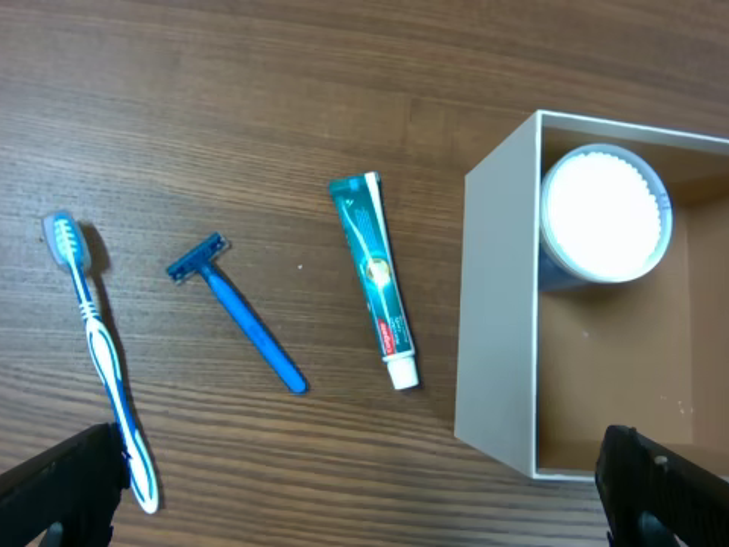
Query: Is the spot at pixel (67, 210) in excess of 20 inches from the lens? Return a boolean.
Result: false
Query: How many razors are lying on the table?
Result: There is one razor on the table.
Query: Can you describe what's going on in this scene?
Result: Several personal care items, including a toothbrush, a razor and a tube of toothpaste, are laid out on a brown wood-grain surface. To the right is an open box holding a round container filled with white-tipped items. Dark gripper fingers show at the bottom corners of the view.
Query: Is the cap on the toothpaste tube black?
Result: No, the cap on the toothpaste tube is white.
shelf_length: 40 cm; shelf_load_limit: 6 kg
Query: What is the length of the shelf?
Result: The shelf is 40 cm long.
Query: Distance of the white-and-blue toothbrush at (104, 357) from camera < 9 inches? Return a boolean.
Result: false
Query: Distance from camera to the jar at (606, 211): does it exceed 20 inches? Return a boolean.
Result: false
